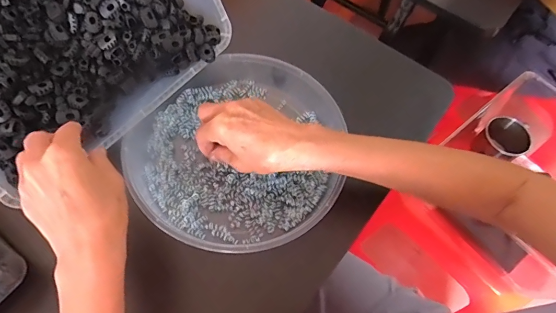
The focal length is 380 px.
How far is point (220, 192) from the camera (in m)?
0.41
